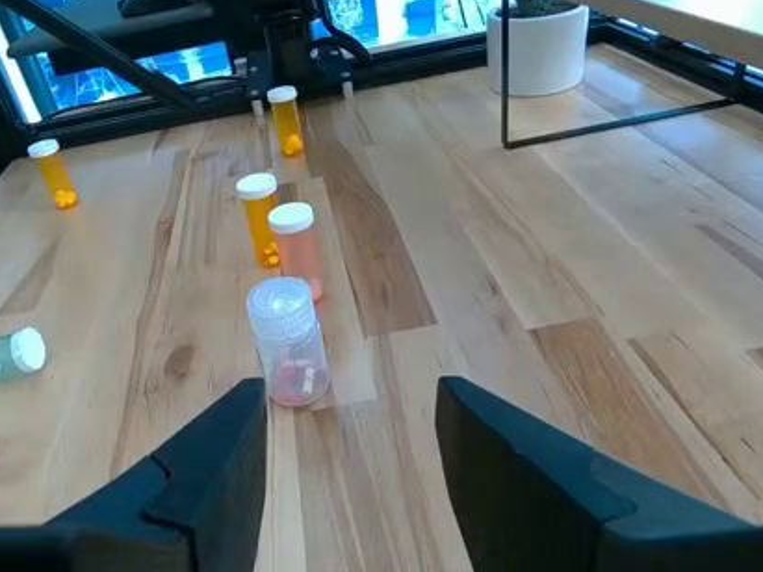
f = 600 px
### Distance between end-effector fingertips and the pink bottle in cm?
approx 24.6 centimetres

